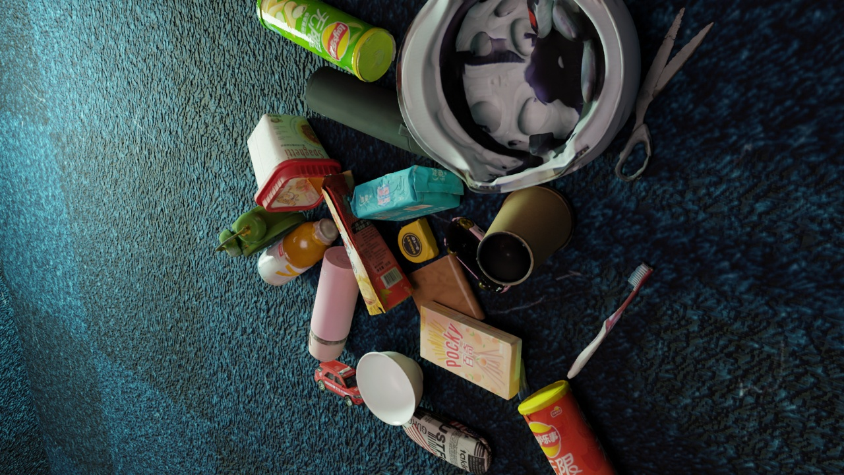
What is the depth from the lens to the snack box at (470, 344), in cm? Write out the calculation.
Edge pixels: (419, 328), (521, 372)
Real size across the line of sight ≈ 15.0 cm
Size in pixels = sqrt((521 - 419)^2 + (372 - 328)^2) = 111 px
Focal length ≈ 610 px
Depth = focal length * real size / size in pixels = 610 * 15.0 / 111 = 82.4 cm
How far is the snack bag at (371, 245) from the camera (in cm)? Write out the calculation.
Edge pixels: (341, 173), (393, 307)
Real size across the line of sight ≈ 20.6 cm
Size in pixels = sqrt((393 - 341)^2 + (307 - 173)^2) = 144 px
Depth = focal length * real size / size in pixels = 610 * 20.6 / 144 = 87.3 cm
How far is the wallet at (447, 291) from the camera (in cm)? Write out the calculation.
Edge pixels: (448, 254), (479, 320)
Real size across the line of sight ≈ 10.3 cm
Size in pixels = sqrt((479 - 448)^2 + (320 - 254)^2) = 73 px
Depth = focal length * real size / size in pixels = 610 * 10.3 / 73 = 86.1 cm
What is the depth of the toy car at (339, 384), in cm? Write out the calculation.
Edge pixels: (314, 371), (363, 401)
Real size across the line of sight ≈ 9.7 cm
Size in pixels = sqrt((363 - 314)^2 + (401 - 371)^2) = 57 px
Depth = focal length * real size / size in pixels = 610 * 9.7 / 57 = 103.8 cm
